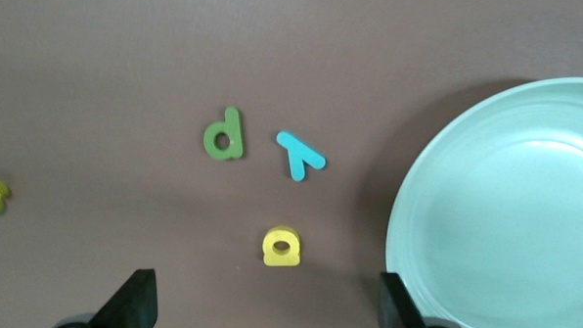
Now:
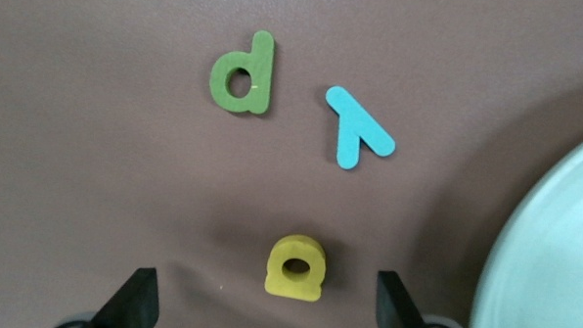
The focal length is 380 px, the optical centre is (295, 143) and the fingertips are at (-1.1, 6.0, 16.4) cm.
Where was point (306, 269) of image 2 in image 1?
[287, 246]
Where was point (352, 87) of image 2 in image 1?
[292, 129]
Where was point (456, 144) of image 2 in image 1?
[365, 151]
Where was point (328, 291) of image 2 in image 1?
[304, 256]
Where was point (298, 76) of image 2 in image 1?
[258, 129]
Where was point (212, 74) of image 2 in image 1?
[204, 139]
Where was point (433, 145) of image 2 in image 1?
[351, 154]
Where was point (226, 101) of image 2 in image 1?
[216, 154]
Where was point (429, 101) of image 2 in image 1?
[344, 128]
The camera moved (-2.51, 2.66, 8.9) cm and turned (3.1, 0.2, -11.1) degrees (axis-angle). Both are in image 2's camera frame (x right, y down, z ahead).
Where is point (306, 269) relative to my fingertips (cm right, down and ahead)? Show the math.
In image 1: (287, 246)
Lens distortion: small
Without the rotation = (287, 246) rotated by (-3.1, -0.2, 11.1) degrees = (264, 265)
Disparity in x = 264 - 306 = -42 px
Pixels from centre = 264 - 295 = -31 px
Depth = (focal length * move right - pixels from centre * move ahead) / disparity = (380 * (-2.51) - (-31) * 8.9) / (-42) = (-953.8 - (-275.9)) / (-42) = -677.9 / (-42) = 16.1 cm
Right of the camera = (x - centre x) * depth / focal length = (306 - 295) * 16.1 / 380 = 0.5 cm
Down from the camera = (y - centre y) * depth / focal length = (269 - 143) * 16.1 / 380 = 5.3 cm
Offset = (right, down, depth) - fingertips = (0.5, 5.3, 16.1) - (-1.1, 6.0, 16.4) = (1.6, -0.7, -0.3) cm
Between the fingers? yes
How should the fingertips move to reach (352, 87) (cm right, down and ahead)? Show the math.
In image 1: (292, 129)
Lens distortion: small
Without the rotation = (292, 129) rotated by (-3.1, -0.2, 11.1) degrees = (291, 149)
Disparity in y = 149 - 87 = 62 px
Pixels from centre = 149 - 143 = 6 px
Depth = (focal length * move down - pixels from centre * move ahead) / disparity = (380 * 2.66 - 6 * 8.9) / 62 = (1010.8 - 53.4) / 62 = 957.4 / 62 = 15.4 cm
Right of the camera = (x - centre x) * depth / focal length = (352 - 295) * 15.4 / 380 = 2.3 cm
Down from the camera = (y - centre y) * depth / focal length = (87 - 143) * 15.4 / 380 = -2.3 cm
Offset = (right, down, depth) - fingertips = (2.3, -2.3, 15.4) - (-1.1, 6.0, 16.4) = (3.4, -8.3, -1.0) cm
Between the fingers? no
